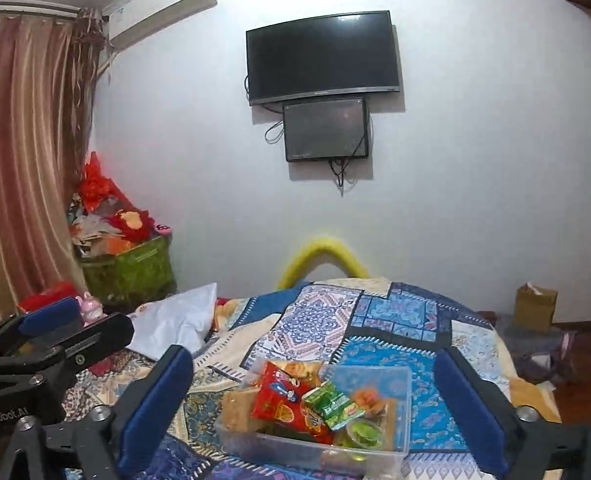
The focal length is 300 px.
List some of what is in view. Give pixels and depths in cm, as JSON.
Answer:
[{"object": "green jelly cup", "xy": [365, 434], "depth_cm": 30.7}]

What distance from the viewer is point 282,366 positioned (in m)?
0.43

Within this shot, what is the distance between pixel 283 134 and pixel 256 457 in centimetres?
133.2

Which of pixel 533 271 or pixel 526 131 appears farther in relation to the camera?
pixel 533 271

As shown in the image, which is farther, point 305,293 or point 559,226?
point 559,226

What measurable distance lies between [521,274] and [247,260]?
1537mm

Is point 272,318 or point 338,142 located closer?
point 272,318

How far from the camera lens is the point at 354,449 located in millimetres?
285

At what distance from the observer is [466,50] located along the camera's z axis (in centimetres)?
109.4

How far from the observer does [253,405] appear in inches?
12.99

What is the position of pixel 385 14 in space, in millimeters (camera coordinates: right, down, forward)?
(400, -1079, 1099)

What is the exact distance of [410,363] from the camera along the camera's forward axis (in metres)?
0.50

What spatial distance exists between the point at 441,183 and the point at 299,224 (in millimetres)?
744

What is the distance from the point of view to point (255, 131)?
4.988 ft

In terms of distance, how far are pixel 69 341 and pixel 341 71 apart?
1.44 metres

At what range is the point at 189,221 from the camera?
1.77 m

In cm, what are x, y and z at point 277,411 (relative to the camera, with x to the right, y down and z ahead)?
(-2.4, 21.0, 33.2)

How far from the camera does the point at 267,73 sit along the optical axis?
134.3cm
